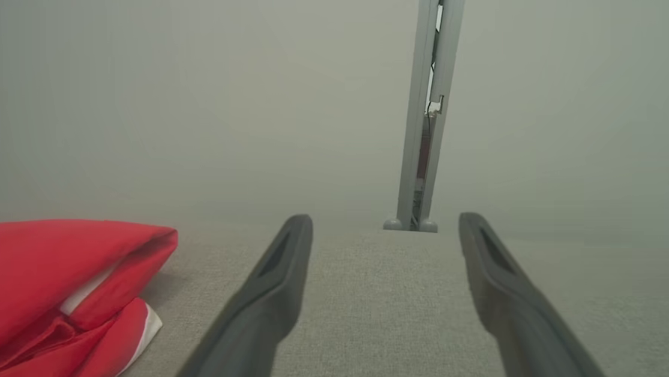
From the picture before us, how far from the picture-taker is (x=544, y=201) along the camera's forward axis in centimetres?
69.2

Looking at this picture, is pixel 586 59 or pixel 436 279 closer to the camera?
pixel 436 279

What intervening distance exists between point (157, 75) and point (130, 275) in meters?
0.49

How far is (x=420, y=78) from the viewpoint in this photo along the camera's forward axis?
2.090 feet

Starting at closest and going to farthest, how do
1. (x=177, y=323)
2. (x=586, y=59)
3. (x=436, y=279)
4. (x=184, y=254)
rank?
(x=177, y=323) < (x=436, y=279) < (x=184, y=254) < (x=586, y=59)

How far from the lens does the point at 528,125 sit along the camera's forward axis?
64.0 centimetres

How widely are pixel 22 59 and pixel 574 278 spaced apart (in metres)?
0.93

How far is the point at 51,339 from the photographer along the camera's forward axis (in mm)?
256

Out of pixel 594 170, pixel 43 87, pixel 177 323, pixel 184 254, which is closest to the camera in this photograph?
pixel 177 323

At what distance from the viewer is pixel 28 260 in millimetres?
278

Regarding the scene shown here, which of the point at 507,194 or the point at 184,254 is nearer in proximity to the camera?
the point at 184,254

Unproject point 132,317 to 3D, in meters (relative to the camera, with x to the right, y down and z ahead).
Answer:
(-0.145, 0.093, 0.285)

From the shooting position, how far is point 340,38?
0.62m

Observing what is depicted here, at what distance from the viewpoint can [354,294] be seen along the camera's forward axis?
33.6 centimetres

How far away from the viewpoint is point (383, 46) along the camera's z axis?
621 mm

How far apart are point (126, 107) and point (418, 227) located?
594mm

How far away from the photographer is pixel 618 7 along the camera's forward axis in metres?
0.54

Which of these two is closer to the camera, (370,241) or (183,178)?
(370,241)

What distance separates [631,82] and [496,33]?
0.26 meters

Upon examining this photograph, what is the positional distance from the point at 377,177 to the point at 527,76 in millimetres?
329

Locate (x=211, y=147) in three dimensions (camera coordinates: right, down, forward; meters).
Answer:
(-0.227, -0.077, 0.733)

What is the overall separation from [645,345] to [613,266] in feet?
0.49

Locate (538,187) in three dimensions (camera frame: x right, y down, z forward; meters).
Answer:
(0.407, -0.004, 0.682)
